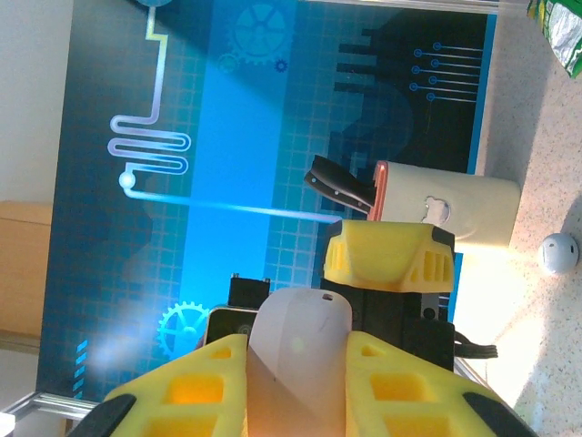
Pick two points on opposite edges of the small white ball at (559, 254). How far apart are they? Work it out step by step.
Real size ≈ 4.6 cm
Edges: (559, 233), (559, 274)
Apparent size = 274 - 233 = 41 px
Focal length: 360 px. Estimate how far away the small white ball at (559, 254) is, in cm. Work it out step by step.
Distance from the camera = focal length · real size / apparent size = 360 · 4.6 / 41 = 40.4 cm
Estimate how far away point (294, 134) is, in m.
0.80
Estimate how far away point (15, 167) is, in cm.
152.3
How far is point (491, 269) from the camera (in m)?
0.58
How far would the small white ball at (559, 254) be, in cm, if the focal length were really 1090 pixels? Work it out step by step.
Distance from the camera = focal length · real size / apparent size = 1090 · 4.6 / 41 = 122.3 cm
